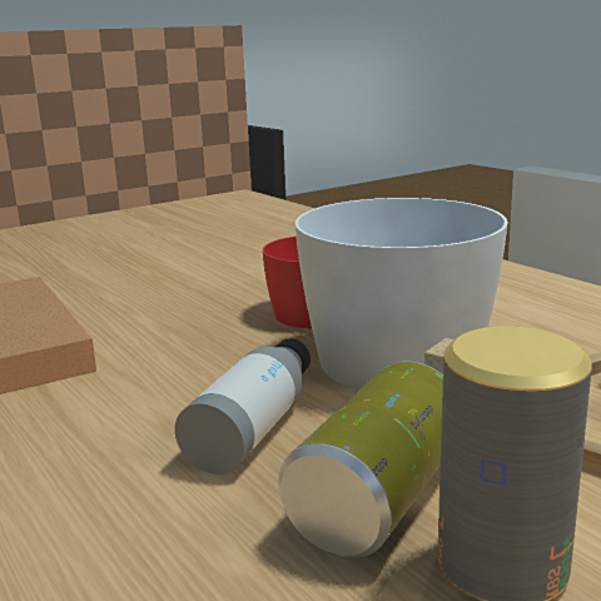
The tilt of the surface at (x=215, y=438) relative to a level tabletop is 90 deg.
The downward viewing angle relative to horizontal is 20 deg.
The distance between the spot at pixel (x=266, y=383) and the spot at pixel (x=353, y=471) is 14 cm.
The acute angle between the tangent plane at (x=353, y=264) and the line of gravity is 3 deg.
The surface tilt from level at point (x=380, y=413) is 12 deg.
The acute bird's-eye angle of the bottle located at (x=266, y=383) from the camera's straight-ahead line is 23 deg.
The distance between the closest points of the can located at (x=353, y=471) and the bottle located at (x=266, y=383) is 5 cm.
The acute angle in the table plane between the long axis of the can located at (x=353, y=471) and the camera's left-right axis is 60 deg.
